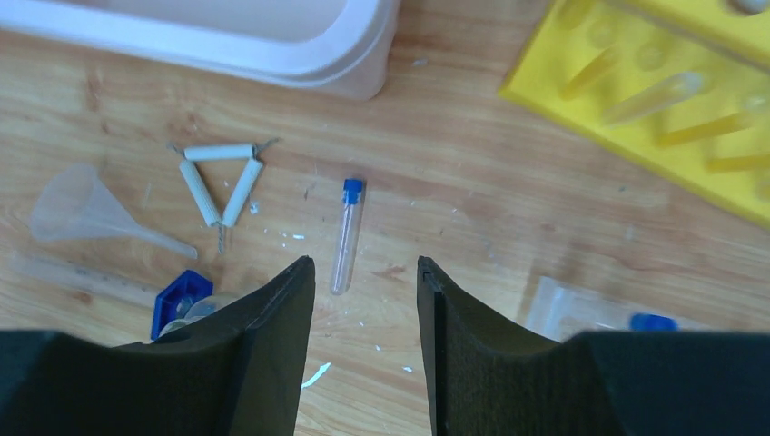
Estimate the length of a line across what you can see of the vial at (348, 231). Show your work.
Actual span ≈ 8.5 cm
Edges: (341, 294), (355, 179)
Span in pixels = sqrt((355 - 341)^2 + (294 - 179)^2) = 116 px
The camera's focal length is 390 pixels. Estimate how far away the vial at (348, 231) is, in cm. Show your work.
Depth = focal length * actual span / span in pixels = 390 * 8.5 / 116 = 28.6 cm
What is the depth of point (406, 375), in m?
0.283
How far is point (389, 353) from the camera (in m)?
0.285
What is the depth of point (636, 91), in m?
0.237
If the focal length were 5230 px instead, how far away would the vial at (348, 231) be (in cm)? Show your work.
Depth = focal length * actual span / span in pixels = 5230 * 8.5 / 116 = 383.2 cm
